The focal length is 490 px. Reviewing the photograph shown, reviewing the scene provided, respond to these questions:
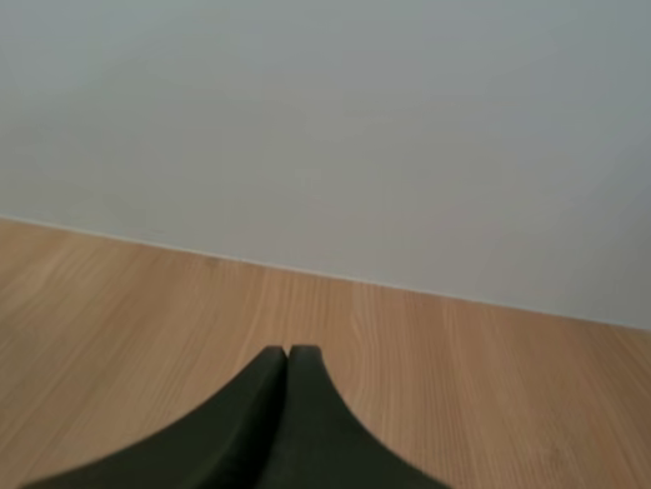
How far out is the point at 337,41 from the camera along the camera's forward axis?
0.357m

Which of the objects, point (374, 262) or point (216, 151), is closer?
point (216, 151)

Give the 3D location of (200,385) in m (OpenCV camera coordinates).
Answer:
(-0.083, 0.094, 0.326)

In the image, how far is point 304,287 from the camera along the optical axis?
44.1 cm

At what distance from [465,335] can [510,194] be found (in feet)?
0.417

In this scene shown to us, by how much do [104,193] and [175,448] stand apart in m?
0.419

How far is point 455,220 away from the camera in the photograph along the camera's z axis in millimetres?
422

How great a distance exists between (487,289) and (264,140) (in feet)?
0.811

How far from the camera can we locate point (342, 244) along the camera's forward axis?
1.452ft

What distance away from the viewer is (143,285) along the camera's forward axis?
0.408 metres

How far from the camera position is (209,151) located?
1.342 ft

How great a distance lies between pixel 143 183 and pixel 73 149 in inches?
2.50

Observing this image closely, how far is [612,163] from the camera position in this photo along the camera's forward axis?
38.5cm

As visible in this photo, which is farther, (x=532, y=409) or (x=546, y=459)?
(x=532, y=409)

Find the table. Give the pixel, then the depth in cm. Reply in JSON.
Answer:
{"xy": [480, 393], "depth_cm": 35.7}

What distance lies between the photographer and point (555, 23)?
339mm

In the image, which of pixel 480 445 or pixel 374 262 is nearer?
pixel 480 445

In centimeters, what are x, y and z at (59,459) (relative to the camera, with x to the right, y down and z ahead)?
(-14.3, 11.6, 26.7)
